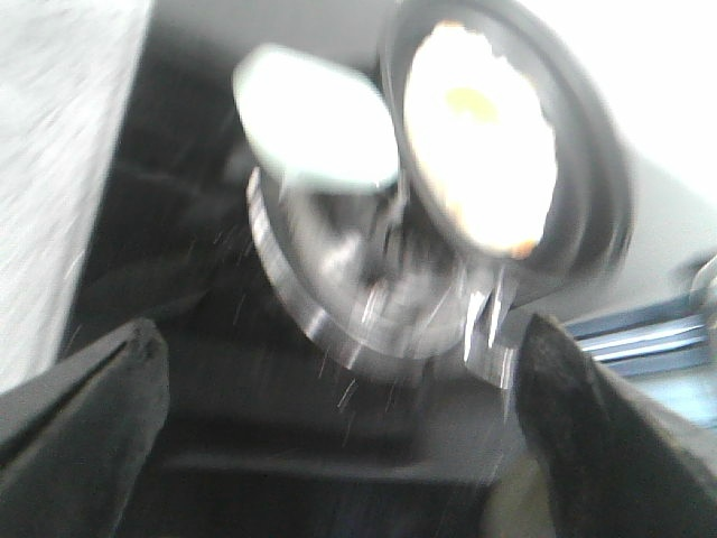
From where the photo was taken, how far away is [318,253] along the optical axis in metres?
0.264

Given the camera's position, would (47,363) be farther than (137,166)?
No

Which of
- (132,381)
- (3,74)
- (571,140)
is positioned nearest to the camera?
(132,381)

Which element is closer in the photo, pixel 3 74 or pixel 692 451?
pixel 692 451

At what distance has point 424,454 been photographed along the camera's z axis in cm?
27.5

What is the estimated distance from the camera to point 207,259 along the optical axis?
0.793 ft

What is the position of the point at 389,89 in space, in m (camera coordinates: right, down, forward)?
(0.012, -0.061, 0.215)

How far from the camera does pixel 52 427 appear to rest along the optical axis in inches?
2.68

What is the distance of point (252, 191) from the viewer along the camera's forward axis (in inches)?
10.16

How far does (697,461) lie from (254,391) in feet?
0.637

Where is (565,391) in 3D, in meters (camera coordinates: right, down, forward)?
(0.033, 0.023, 0.088)

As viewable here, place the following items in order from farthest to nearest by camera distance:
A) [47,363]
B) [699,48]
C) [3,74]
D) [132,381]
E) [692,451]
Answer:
[699,48], [3,74], [47,363], [132,381], [692,451]

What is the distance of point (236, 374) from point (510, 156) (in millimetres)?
165

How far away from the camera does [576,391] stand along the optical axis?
0.085m

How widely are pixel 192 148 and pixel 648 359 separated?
359 millimetres

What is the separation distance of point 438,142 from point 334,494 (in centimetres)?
16.1

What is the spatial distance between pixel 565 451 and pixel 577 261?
0.692 ft

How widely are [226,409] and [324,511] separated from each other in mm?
61

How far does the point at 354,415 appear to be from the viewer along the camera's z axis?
0.259 m

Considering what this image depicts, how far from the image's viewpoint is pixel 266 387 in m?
0.238

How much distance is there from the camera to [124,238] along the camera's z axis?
22.4cm

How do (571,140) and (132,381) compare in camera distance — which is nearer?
(132,381)

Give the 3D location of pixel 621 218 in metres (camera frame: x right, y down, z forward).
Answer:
(0.137, -0.014, 0.290)
